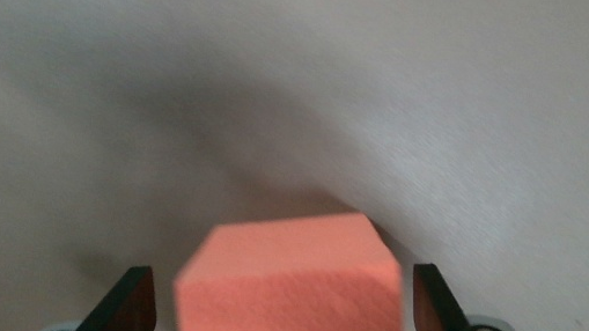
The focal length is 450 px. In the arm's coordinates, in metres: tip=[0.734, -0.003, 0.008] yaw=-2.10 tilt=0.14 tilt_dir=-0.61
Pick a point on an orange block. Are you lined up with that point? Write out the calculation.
Orange block: at (292, 300)
Spot straight below the gripper: (284, 271)
Gap right in the image ≈ 0.004 m
Gap up in the image ≈ 0.008 m (measured parallel to the ground, though from here the point appears below the landing spot)
Image right, in the arm's axes = (cos(yaw), sin(yaw)) = (cos(-2.10), sin(-2.10)) = (-0.505, -0.863)
Image up, in the arm's axes = (-sin(yaw), cos(yaw)) = (0.863, -0.505)
Move = gap right · image right + gap up · image up = 0.004 · (-0.505, -0.863) + 0.008 · (0.863, -0.505) = (0.005, -0.007) m
New position = tip + move = (0.734, -0.003) + (0.005, -0.007) = (0.739, -0.010) m
Length of the move = √(0.005² + (-0.007)²) = 0.009 m
Lined up (within 0.02 m)? 0.009 < 0.02, so yes
